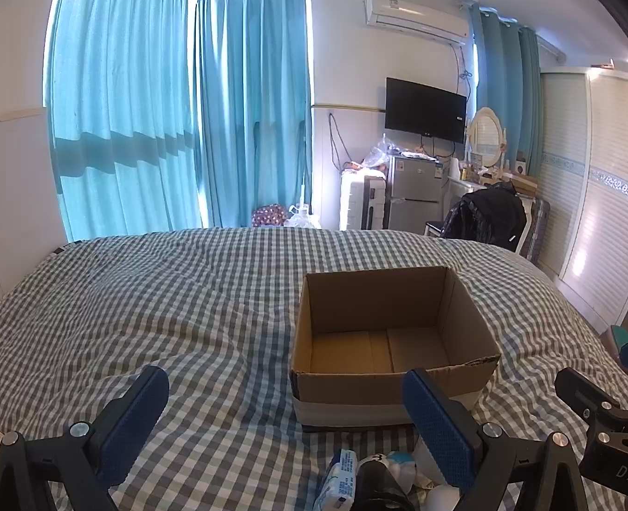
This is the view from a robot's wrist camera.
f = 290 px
1. Depth estimate for the point at (371, 168), please. I need it in cm. Return JSON.
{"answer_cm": 201}
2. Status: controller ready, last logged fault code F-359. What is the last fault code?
The last logged fault code is F-359.
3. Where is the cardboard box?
The cardboard box is on the checkered bedspread.
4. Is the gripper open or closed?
The gripper is open, with its fingers wide apart.
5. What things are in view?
Bed, cardboard box, curtains, TV, mini fridge, suitcase, mirror, air conditioner, wardrobe, black jacket, gripper.
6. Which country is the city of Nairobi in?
Nairobi is in Kenya.
7. Is the bed located at (156, 295) or the point at (437, 152) the nearer one? Return JSON.
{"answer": "bed located at (156, 295)"}
8. Of the point at (124, 167) and the point at (212, 180), is the latter farther from the camera? Return JSON.
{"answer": true}
